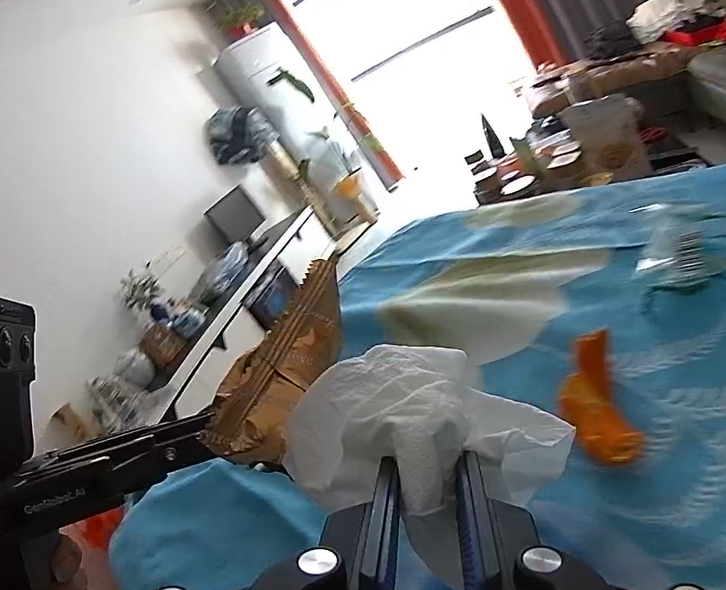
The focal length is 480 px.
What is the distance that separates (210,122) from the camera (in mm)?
3130

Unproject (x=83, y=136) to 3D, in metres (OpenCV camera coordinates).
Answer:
(-1.552, -0.903, 2.225)

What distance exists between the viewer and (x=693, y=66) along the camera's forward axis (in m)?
1.551

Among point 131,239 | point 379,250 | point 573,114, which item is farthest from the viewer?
point 131,239

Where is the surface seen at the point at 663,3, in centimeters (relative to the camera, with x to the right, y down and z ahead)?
(163.8, -178.1, 200.8)

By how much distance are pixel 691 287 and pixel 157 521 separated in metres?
0.367

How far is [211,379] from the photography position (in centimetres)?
195.8

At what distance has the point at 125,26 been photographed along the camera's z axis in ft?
8.860

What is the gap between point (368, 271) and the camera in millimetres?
452

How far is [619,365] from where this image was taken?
0.639 ft

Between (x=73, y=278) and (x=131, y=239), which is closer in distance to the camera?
(x=73, y=278)

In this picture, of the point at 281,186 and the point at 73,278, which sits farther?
the point at 281,186

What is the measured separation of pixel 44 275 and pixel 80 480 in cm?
215.7

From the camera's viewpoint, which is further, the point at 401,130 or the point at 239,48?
the point at 401,130

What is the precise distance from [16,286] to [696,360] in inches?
88.13

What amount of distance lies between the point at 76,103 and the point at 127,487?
285.7 cm

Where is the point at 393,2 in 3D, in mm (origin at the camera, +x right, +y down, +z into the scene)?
(169, -2383, 3381)

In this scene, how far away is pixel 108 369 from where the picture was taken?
1.923 metres

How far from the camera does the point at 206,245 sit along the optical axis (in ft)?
8.962

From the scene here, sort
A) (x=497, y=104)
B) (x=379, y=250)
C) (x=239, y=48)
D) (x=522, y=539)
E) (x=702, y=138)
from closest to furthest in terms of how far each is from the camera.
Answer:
(x=522, y=539) → (x=379, y=250) → (x=702, y=138) → (x=239, y=48) → (x=497, y=104)

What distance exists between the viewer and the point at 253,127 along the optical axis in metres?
3.119

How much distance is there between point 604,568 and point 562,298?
16.4 centimetres

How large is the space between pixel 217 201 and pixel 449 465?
3.072 metres
